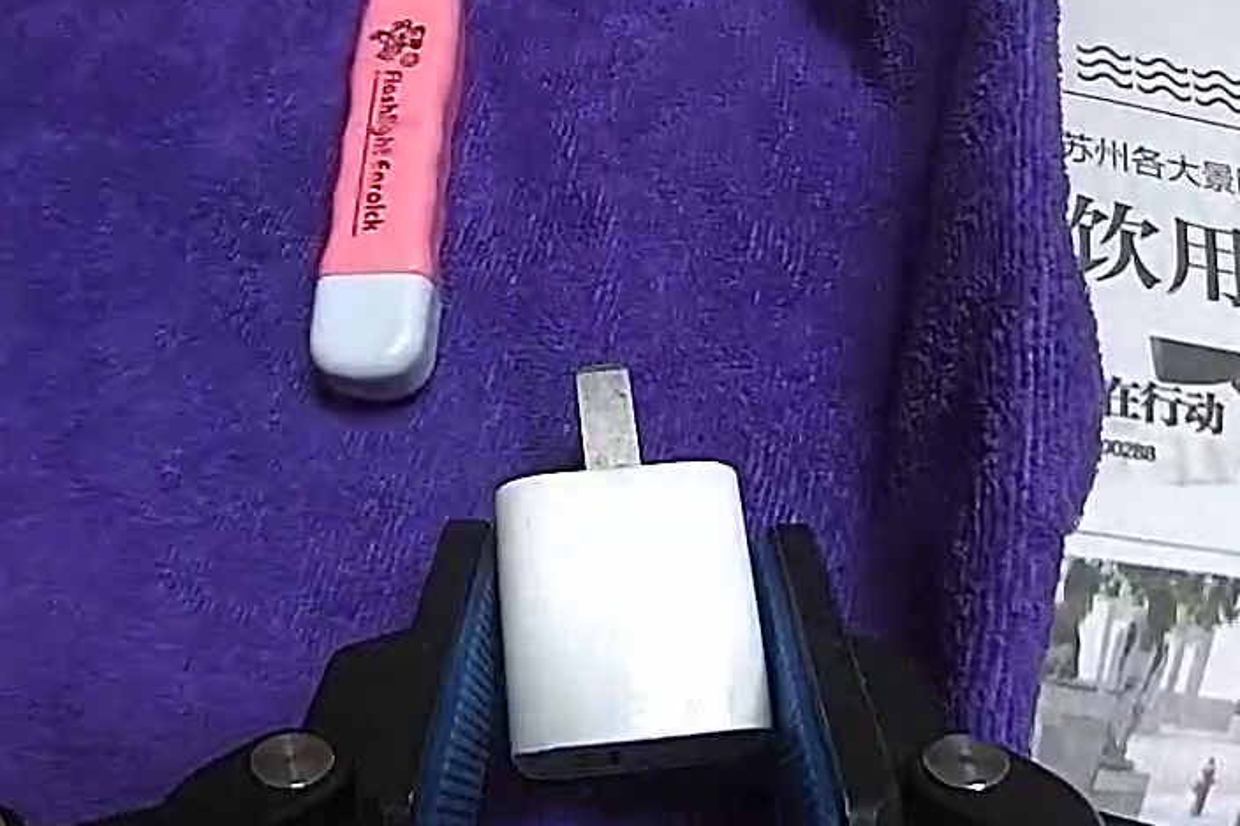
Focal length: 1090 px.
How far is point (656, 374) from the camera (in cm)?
14.4
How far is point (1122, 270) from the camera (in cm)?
15.4
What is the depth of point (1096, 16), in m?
0.18
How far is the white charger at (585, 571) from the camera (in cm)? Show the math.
Real size ~ 2.5 cm
Opposite edges: (497, 580), (748, 557)
Apparent size = sqrt((748 - 497)**2 + (580 - 557)**2) = 252 px
Distance from the camera = focal length * real size / apparent size = 1090 * 2.5 / 252 = 10.8 cm
